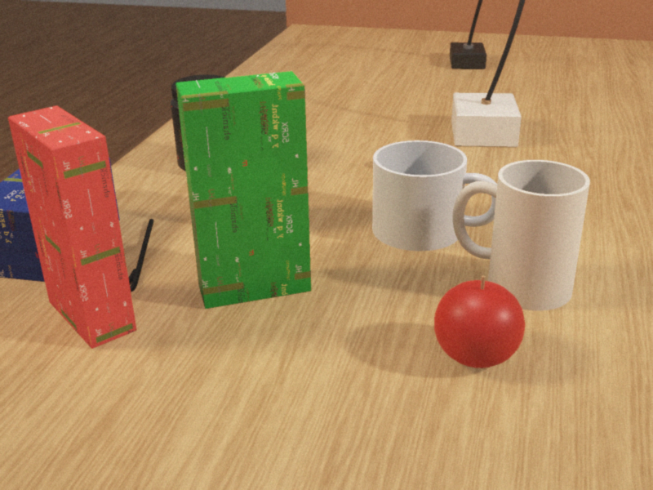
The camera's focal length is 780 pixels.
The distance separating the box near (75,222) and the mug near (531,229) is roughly 0.339 m.
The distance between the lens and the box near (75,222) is 0.553 m.
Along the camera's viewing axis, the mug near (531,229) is 0.605 m out.
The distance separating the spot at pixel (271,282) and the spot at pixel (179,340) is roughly 0.092 m.
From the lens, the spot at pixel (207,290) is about 0.639 m away.
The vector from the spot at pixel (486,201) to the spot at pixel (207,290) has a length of 0.328 m.
